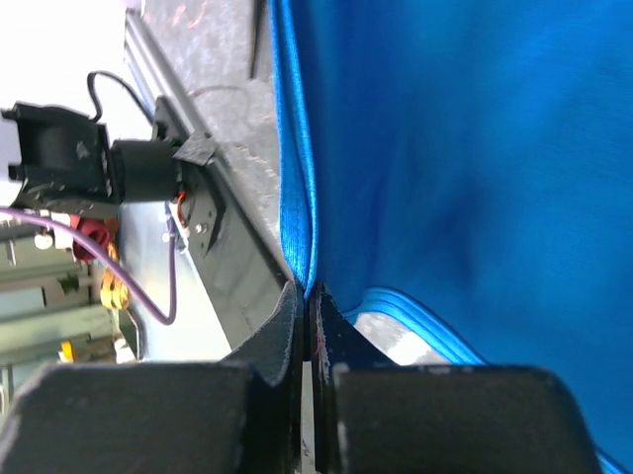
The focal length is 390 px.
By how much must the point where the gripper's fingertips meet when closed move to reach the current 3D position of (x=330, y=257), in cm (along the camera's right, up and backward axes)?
(0.9, 1.3, -1.6)

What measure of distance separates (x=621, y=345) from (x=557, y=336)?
2.0cm

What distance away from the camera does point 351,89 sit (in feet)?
0.55

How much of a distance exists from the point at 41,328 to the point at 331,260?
6290 mm

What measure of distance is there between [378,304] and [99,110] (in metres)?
0.34

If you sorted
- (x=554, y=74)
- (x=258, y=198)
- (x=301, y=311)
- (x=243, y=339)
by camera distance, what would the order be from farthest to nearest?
1. (x=243, y=339)
2. (x=258, y=198)
3. (x=554, y=74)
4. (x=301, y=311)

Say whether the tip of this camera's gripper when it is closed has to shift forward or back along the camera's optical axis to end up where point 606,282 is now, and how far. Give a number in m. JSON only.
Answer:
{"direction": "back", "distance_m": 0.022}

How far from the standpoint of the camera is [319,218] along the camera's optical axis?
146mm

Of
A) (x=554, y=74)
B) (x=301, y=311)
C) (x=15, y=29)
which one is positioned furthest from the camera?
(x=15, y=29)

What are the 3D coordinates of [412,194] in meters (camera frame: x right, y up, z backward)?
(0.046, 0.021, -0.182)

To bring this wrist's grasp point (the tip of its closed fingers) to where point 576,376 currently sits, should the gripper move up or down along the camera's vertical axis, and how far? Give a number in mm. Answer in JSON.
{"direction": "down", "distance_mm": 29}

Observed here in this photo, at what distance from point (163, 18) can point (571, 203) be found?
0.45 m

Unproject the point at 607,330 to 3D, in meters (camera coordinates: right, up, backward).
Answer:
(0.099, -0.031, -0.129)

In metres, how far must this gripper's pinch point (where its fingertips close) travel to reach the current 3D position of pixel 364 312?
0.06

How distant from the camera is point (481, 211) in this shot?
0.16 meters

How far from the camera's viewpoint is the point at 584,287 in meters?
0.13

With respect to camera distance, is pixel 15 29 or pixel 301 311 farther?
pixel 15 29

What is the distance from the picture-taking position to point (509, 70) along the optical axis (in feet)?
0.47

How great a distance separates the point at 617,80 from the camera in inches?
4.64

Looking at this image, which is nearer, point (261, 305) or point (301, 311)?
point (301, 311)

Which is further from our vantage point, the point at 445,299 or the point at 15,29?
the point at 15,29

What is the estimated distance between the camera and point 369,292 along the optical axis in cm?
19.6

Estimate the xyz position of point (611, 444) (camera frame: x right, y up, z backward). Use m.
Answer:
(0.101, -0.070, -0.130)

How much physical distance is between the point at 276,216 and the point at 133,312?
60.2 centimetres

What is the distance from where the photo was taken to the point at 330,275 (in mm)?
168

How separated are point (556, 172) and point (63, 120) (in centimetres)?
35.8

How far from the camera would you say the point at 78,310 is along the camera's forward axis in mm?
5519
